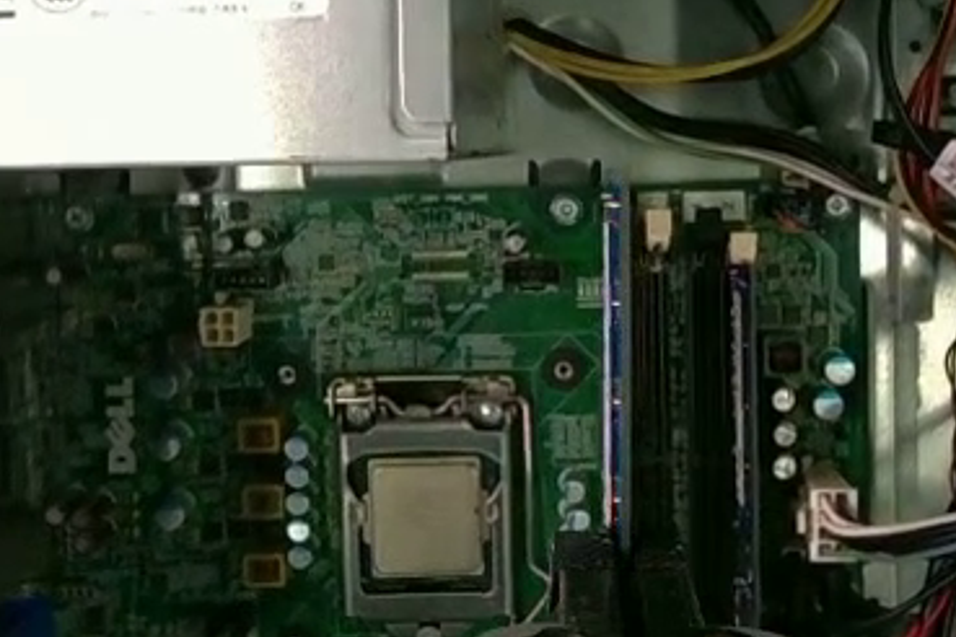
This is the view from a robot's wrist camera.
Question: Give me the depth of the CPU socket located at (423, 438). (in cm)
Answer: 27.2 cm

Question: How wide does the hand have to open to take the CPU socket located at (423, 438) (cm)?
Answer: 4.4 cm

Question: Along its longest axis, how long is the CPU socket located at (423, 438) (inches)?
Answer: 2.5 in

